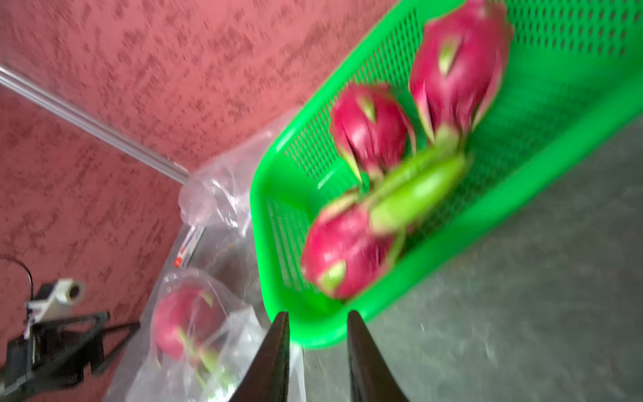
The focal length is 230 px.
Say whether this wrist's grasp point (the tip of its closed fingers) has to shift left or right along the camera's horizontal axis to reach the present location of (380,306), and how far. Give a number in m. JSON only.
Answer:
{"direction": "right", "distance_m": 0.038}

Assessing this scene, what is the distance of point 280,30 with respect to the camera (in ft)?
1.191

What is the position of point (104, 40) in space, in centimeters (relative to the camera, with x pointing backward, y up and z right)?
(-43.3, 28.1, -41.0)

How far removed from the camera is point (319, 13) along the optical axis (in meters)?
0.333

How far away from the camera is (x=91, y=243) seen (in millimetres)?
620

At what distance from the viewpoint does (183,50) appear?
1.382 feet

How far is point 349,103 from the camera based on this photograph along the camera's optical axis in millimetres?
259

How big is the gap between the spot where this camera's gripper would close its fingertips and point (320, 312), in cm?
11.4

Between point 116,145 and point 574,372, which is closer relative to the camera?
point 574,372

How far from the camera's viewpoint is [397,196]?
14.9 cm

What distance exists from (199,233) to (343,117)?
0.517 meters

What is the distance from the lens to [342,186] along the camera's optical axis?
341 millimetres

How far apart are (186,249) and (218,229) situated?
0.111 metres

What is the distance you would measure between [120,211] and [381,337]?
80.8 centimetres

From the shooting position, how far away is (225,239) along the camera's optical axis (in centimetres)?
50.8

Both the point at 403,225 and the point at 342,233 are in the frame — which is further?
the point at 342,233

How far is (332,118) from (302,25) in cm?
17.5

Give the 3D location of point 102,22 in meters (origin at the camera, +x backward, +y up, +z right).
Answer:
(-0.404, 0.292, -0.388)

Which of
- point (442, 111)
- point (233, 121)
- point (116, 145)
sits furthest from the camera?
point (116, 145)

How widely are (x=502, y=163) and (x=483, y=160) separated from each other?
0.016 meters

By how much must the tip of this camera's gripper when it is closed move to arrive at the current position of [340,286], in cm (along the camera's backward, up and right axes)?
(-9.1, -1.8, 1.8)

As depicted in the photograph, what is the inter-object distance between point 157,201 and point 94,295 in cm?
28.5

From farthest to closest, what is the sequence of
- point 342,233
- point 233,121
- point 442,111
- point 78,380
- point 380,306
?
point 233,121
point 78,380
point 442,111
point 342,233
point 380,306

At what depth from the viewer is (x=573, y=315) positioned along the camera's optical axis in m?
0.151

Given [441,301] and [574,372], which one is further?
[441,301]

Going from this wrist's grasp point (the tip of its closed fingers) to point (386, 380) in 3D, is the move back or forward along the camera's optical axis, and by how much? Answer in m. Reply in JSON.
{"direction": "back", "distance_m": 0.034}

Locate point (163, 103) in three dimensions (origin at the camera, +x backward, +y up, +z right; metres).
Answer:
(-0.552, 0.214, -0.378)
